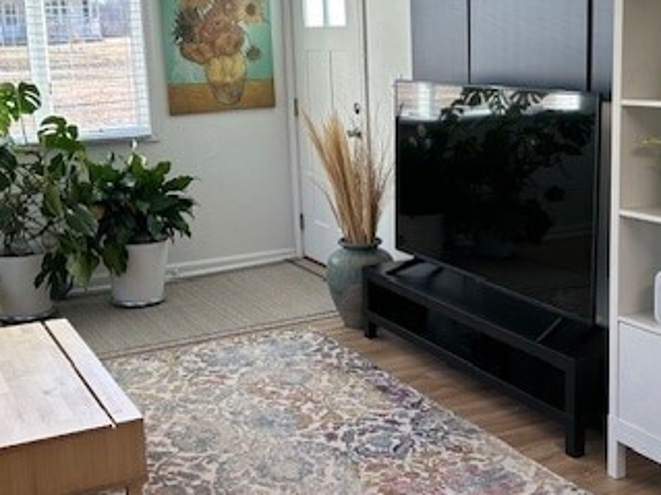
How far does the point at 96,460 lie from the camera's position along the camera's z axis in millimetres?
2808

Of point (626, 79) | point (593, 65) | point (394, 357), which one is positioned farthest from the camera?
point (394, 357)

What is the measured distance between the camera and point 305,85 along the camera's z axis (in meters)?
5.93

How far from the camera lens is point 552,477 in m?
3.22

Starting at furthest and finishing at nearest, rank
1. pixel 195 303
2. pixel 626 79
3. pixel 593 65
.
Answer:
1. pixel 195 303
2. pixel 593 65
3. pixel 626 79

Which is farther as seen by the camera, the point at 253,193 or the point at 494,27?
the point at 253,193

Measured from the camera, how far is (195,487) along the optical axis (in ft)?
10.6

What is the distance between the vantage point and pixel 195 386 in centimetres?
414

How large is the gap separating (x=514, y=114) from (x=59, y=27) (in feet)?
9.72

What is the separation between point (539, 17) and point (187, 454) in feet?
6.92

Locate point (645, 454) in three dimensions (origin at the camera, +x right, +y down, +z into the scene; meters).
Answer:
(0.96, 0.63, 3.08)

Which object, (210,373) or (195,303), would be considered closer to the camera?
(210,373)

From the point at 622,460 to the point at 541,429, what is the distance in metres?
0.43

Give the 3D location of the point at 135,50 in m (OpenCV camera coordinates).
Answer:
(-1.12, -1.14, 5.75)

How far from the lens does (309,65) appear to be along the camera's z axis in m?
5.84

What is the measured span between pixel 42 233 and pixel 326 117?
169 centimetres

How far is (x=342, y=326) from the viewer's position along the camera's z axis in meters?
4.87

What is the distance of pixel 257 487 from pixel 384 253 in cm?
182

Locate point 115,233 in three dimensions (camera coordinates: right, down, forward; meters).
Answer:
(-1.12, -0.08, 5.26)

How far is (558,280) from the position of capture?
361 cm

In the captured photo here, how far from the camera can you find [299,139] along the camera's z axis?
6135 millimetres

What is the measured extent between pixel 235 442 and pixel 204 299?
1985 mm

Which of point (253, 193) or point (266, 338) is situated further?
point (253, 193)
